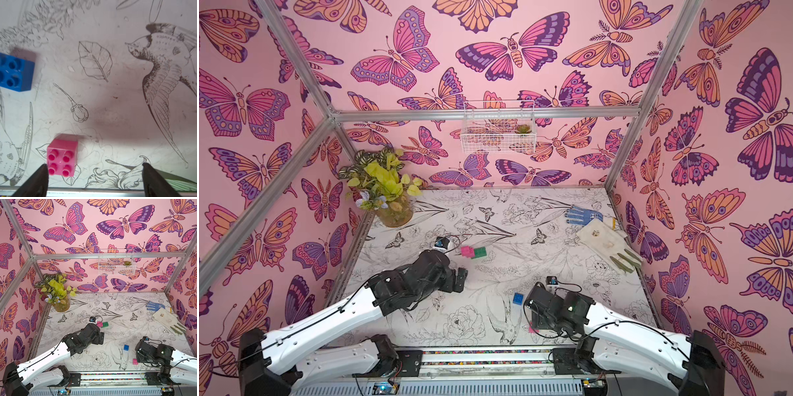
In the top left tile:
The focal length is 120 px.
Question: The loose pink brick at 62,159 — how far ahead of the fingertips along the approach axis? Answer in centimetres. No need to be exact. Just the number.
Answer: 3

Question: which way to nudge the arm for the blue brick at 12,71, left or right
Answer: left

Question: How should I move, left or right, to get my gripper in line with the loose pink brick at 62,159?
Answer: left

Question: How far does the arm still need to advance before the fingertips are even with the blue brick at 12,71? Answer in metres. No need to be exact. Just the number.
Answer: 0.06

